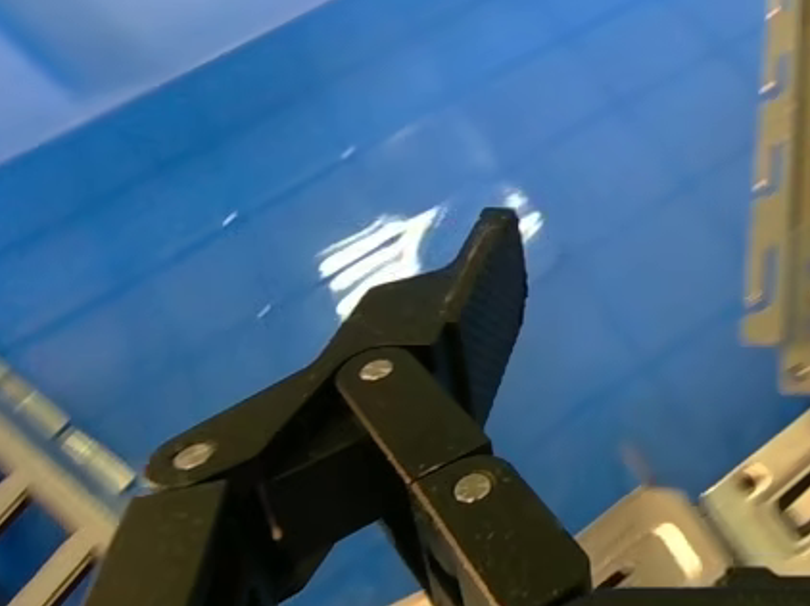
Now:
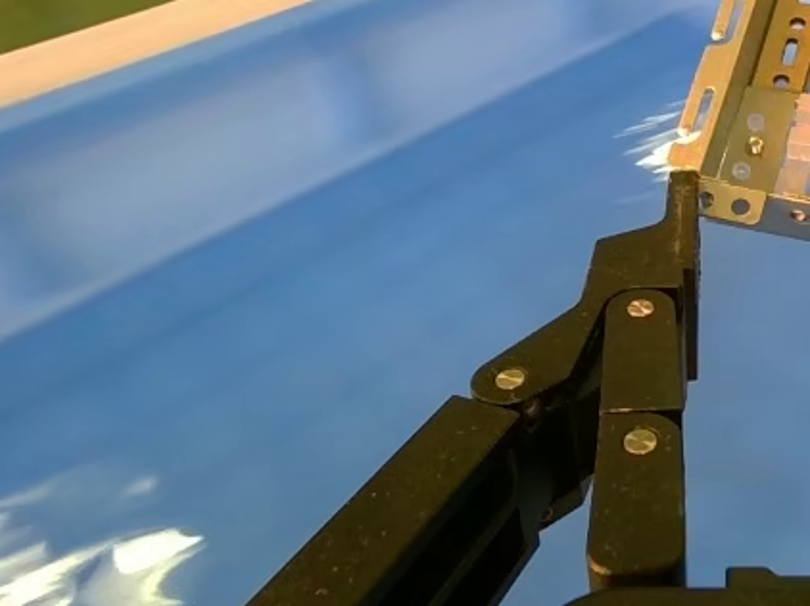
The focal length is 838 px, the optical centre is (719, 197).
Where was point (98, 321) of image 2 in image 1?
[480, 17]
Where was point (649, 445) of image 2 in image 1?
on the gripper
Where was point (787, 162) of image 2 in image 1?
moved
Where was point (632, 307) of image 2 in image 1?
on the gripper
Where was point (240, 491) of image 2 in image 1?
[641, 187]
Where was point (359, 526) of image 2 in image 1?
on the gripper
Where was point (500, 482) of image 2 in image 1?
on the gripper
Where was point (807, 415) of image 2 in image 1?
out of view
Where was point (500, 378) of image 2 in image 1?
on the gripper
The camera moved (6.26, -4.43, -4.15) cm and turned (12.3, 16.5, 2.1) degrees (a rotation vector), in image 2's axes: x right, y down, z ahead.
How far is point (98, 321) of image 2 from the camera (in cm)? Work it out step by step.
Match in image 1: (480, 17)
Lens distortion: too large to triangulate
Depth by eye ≈ 30.6 cm
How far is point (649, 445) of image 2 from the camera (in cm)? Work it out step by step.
Match in image 1: it moves with the camera, so can't triangulate
Depth by eye ≈ 9.2 cm
